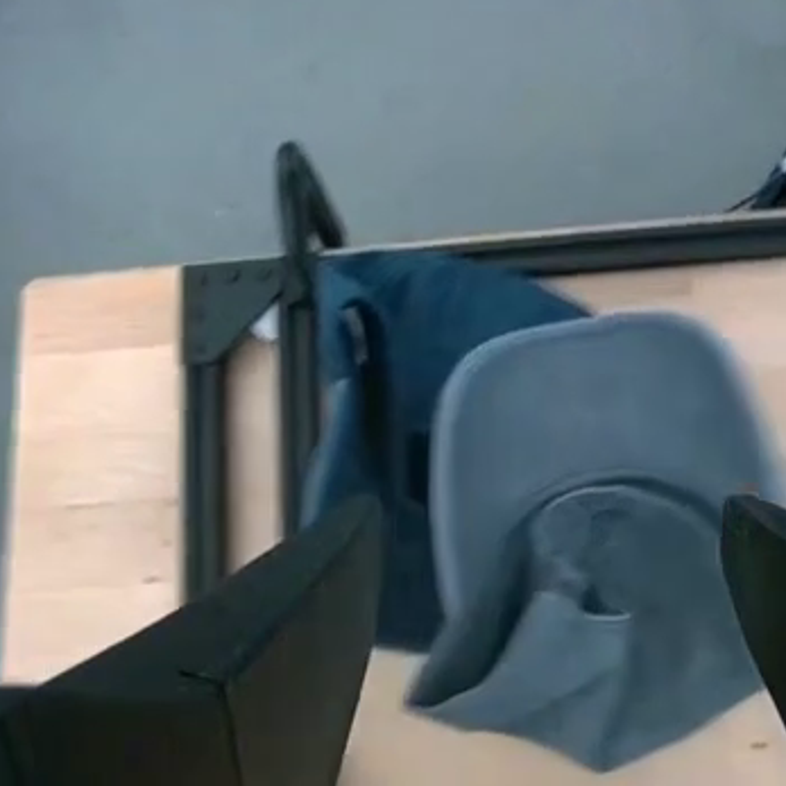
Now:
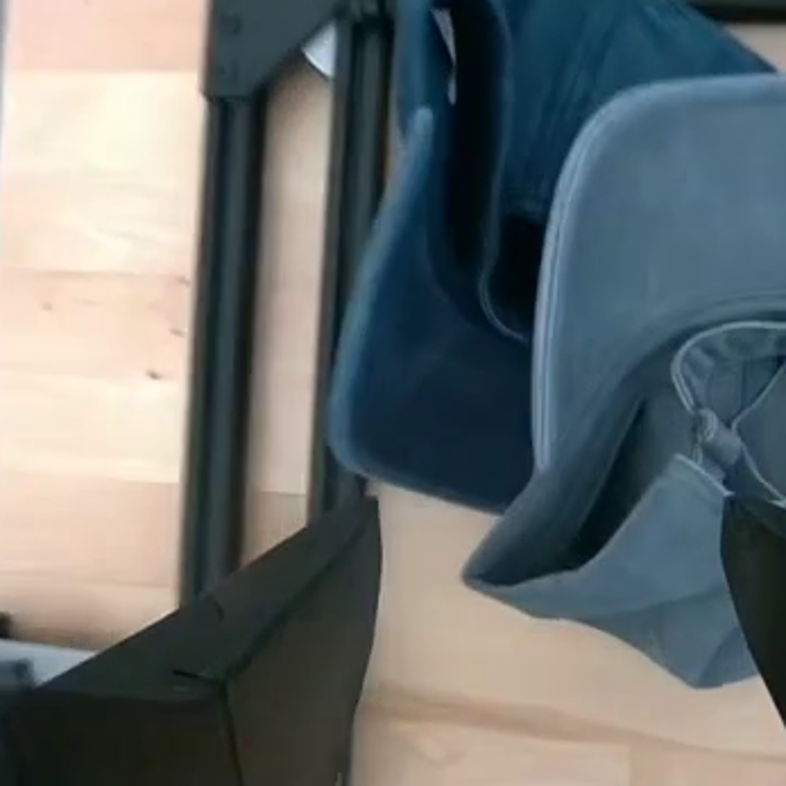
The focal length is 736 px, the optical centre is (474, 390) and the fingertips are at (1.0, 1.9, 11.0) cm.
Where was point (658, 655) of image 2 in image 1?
[563, 747]
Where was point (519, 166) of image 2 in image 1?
[412, 399]
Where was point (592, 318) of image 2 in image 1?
[476, 498]
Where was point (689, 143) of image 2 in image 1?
[528, 373]
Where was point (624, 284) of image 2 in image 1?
[496, 472]
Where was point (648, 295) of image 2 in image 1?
[514, 478]
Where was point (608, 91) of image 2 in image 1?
[466, 343]
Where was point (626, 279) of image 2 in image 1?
[498, 468]
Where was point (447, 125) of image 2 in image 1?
[358, 381]
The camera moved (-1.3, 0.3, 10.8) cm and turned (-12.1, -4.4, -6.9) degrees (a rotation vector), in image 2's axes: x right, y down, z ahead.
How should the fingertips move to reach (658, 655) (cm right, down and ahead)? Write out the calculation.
In image 1: (563, 747)
Lens distortion: small
With the camera's turn undone = (563, 747) rotated by (12.1, 4.4, 6.9) degrees = (580, 584)
Parallax in x = 580 - 658 = -78 px
Pixels from centre = 580 - 474 = 106 px
Depth = (focal length · move right - pixels from centre · move ahead) / parallax = (736 · (-1.3) - 106 · 10.8) / (-78) = (-956.8 - 1144.8) / (-78) = -2101.6 / (-78) = 26.9 cm
Right of the camera = (x - centre x) · depth / focal length = (658 - 474) · 26.9 / 736 = 6.7 cm
Down from the camera = (y - centre y) · depth / focal length = (655 - 390) · 26.9 / 736 = 9.7 cm
From the fingertips = (right, down, depth) - fingertips = (6.7, 9.7, 26.9) - (1.0, 1.9, 11.0) = (5.7, 7.8, 15.9) cm
If I closed now, would that point be between the fingertips? no
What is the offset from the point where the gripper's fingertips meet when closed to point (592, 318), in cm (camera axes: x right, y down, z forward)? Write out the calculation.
In image 1: (476, 498)
Lens distortion: small
With the camera's turn undone = (476, 498) rotated by (12.1, 4.4, 6.9) degrees = (529, 345)
Parallax in x = 529 - 592 = -63 px
Pixels from centre = 529 - 474 = 55 px
Depth = (focal length · move right - pixels from centre · move ahead) / parallax = (736 · (-1.3) - 55 · 10.8) / (-63) = (-956.8 - 594) / (-63) = -1550.8 / (-63) = 24.6 cm
Right of the camera = (x - centre x) · depth / focal length = (592 - 474) · 24.6 / 736 = 3.9 cm
Down from the camera = (y - centre y) · depth / focal length = (318 - 390) · 24.6 / 736 = -2.4 cm
From the fingertips = (right, down, depth) - fingertips = (3.9, -2.4, 24.6) - (1.0, 1.9, 11.0) = (2.9, -4.3, 13.6) cm
If I closed now, would that point be between the fingertips? no
